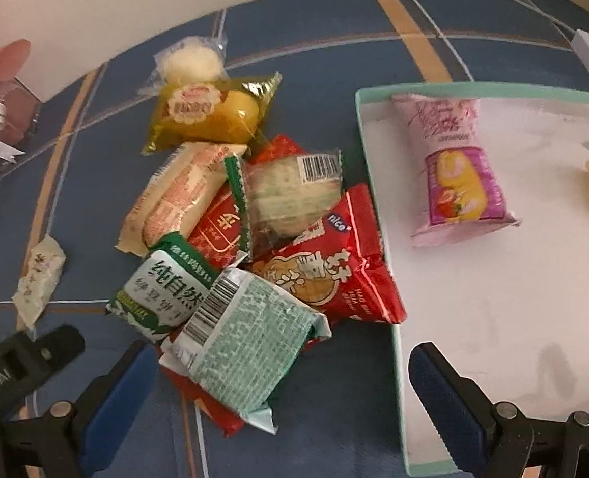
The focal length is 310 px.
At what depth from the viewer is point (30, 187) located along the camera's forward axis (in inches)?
12.13

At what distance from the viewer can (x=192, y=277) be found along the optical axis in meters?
0.157

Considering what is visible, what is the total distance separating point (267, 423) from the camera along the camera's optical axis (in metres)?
0.127

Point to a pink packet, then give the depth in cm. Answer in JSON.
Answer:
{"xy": [458, 170], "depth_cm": 15.0}

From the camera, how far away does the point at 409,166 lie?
19.6cm

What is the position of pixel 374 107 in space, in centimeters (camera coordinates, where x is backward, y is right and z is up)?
(-20.1, 5.7, 9.3)

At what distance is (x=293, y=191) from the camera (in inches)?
7.02

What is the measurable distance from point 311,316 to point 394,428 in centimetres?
8.9

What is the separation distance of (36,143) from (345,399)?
527mm

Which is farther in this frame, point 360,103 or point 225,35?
point 225,35

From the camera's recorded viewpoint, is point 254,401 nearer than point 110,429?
No

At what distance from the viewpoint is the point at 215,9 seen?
13.36 inches

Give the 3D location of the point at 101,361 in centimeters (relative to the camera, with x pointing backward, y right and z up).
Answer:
(-19.8, -15.1, -9.5)

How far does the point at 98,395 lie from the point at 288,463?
0.433 feet

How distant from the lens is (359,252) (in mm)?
143

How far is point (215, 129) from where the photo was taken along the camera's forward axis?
0.205m

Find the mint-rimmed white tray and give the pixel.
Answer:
[382, 220]

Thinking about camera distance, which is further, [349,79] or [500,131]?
[349,79]

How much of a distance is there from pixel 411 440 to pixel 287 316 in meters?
0.105
